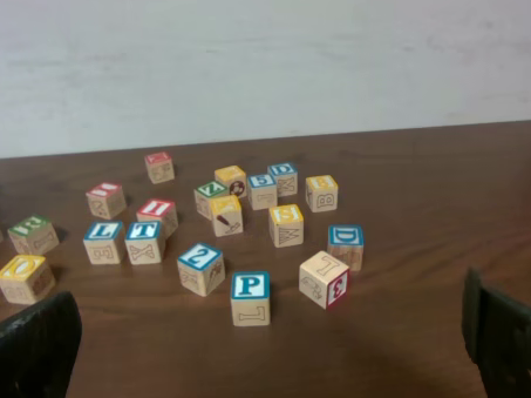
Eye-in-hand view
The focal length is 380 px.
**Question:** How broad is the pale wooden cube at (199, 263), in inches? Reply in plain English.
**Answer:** The true width of the pale wooden cube at (199, 263) is 1.8 in.

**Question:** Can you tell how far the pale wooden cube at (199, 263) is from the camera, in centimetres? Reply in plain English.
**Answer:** In camera coordinates, the pale wooden cube at (199, 263) has a depth of 32.5 cm.

